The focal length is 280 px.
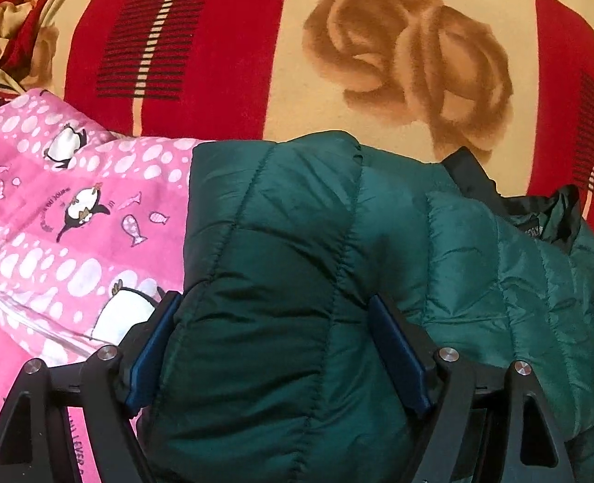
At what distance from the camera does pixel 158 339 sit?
8.1cm

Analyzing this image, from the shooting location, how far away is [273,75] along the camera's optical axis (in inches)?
8.21

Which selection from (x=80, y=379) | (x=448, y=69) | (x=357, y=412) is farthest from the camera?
(x=448, y=69)

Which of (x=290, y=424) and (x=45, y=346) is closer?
(x=290, y=424)

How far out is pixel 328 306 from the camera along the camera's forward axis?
10.2 cm

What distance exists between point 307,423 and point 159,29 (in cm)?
33.0

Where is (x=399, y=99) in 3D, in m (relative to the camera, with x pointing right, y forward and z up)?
(0.086, 0.203, 0.114)

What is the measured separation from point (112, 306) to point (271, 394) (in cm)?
9.3

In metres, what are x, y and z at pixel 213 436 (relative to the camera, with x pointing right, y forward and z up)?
(-0.024, 0.068, -0.059)

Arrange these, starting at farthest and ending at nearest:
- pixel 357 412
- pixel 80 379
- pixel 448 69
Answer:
1. pixel 448 69
2. pixel 357 412
3. pixel 80 379

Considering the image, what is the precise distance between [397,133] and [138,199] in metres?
0.203

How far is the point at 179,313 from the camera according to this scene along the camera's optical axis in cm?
9.0

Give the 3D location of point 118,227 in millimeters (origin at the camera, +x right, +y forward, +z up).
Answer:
(-110, 152, 8)

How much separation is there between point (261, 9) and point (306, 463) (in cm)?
30.2

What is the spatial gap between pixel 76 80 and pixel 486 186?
43.1cm

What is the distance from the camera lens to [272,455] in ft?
0.228

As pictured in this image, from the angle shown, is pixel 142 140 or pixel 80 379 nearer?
pixel 80 379

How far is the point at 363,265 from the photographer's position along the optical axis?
0.376 feet

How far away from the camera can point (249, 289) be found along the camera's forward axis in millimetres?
93

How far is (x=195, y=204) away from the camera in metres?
0.121

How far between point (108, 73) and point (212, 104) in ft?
0.456

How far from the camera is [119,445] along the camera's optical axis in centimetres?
4.0

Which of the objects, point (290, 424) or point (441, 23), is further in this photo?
point (441, 23)
